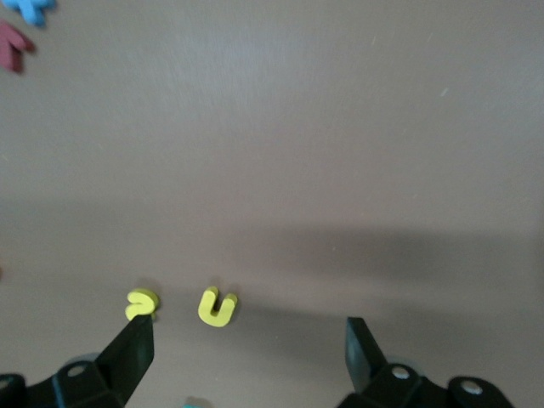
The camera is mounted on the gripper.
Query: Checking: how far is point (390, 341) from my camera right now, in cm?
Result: 22.8 cm
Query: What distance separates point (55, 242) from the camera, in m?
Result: 0.242 m
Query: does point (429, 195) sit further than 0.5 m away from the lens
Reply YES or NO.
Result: NO
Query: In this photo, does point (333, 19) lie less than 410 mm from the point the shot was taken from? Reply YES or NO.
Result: YES
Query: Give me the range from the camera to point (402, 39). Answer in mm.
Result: 198 mm
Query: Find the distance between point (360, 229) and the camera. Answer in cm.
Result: 21.8 cm
